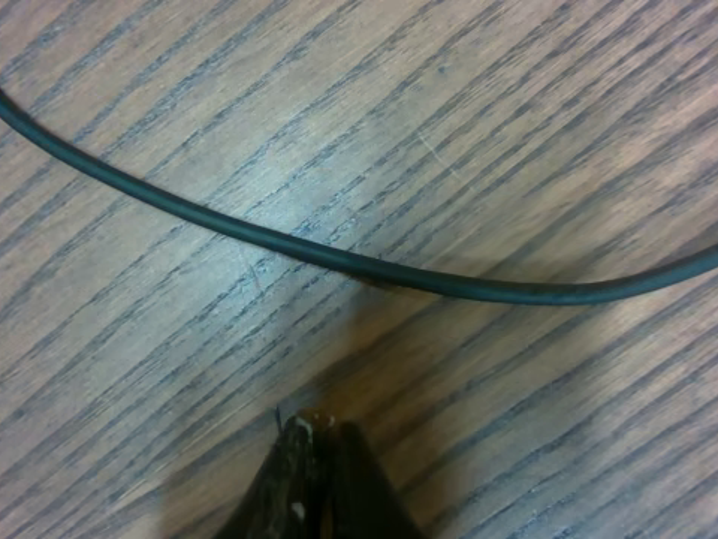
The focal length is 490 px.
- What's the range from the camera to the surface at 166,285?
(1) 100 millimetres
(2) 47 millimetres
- 1
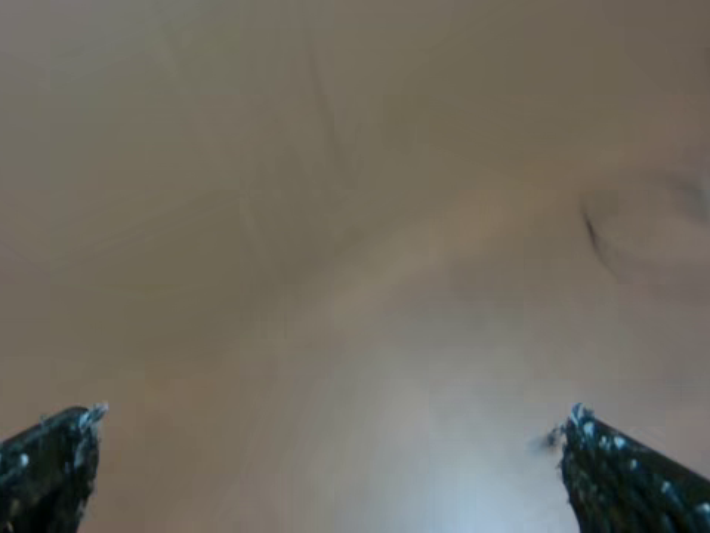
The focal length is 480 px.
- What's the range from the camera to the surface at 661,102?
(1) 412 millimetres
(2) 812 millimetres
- 2
